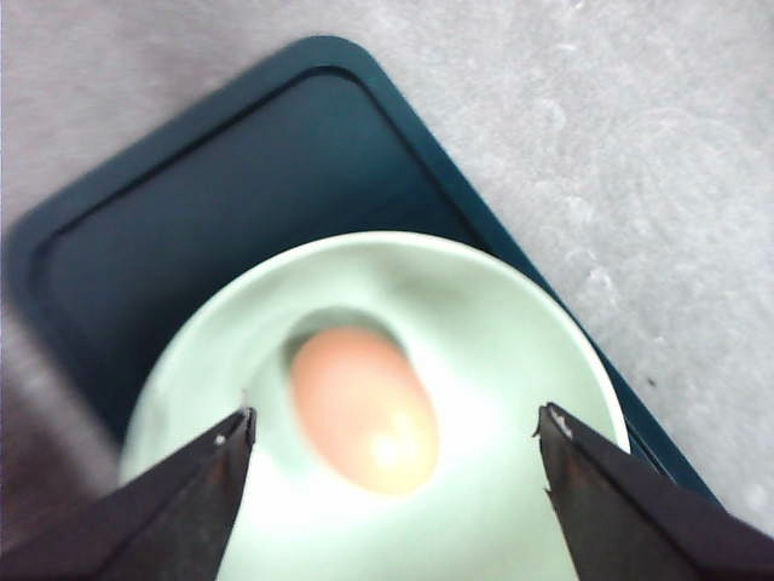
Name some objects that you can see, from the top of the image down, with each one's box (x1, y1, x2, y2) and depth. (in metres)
dark blue tray: [6, 38, 712, 497]; 0.220 m
light green bowl: [122, 232, 628, 581]; 0.190 m
orange egg: [290, 327, 439, 494]; 0.180 m

